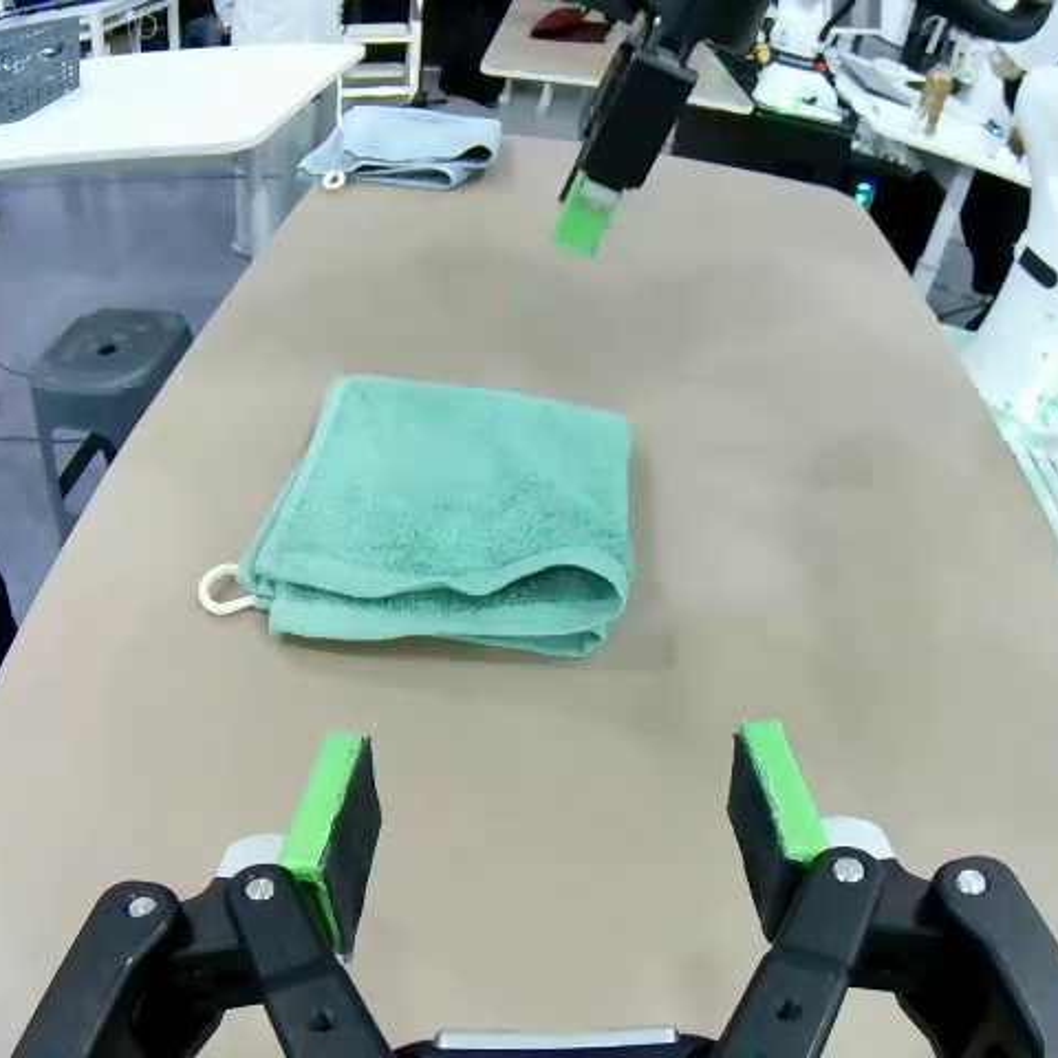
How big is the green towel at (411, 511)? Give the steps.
Actual span ≈ 18.5 cm
Edges: (277, 502), (626, 527)
Span in the image = sqrt((626 - 277)^2 + (527 - 502)^2) = 350 px
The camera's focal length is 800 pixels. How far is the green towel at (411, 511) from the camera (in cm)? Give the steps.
Distance from the camera = focal length * actual span / span in the image = 800 * 18.5 / 350 = 42.3 cm
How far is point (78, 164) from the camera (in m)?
0.80
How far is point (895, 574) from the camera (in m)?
0.43
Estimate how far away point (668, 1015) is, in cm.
25.7
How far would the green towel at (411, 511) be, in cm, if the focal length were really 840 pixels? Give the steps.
Distance from the camera = focal length * actual span / span in the image = 840 * 18.5 / 350 = 44.4 cm
